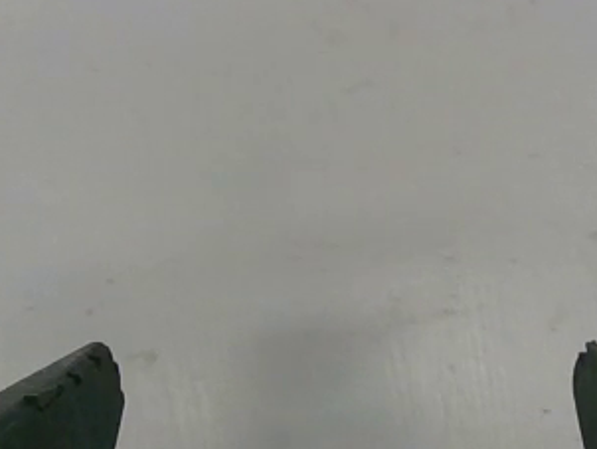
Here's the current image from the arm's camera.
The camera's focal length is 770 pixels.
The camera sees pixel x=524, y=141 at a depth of 364 millimetres.
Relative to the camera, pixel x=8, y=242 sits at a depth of 363 millimetres.
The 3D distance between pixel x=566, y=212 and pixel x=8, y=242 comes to 260 millimetres.
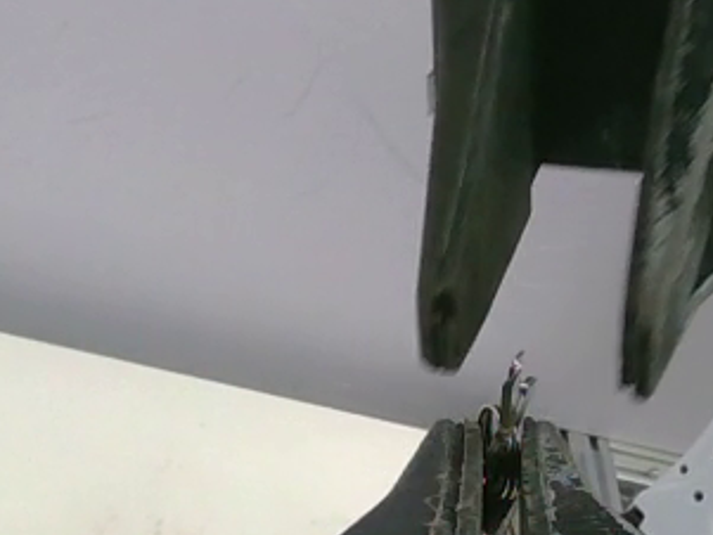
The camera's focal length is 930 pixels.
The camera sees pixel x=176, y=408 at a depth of 755 millimetres.
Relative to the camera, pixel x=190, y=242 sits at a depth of 799 millimetres.
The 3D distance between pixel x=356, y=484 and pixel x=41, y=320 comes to 323 millimetres.
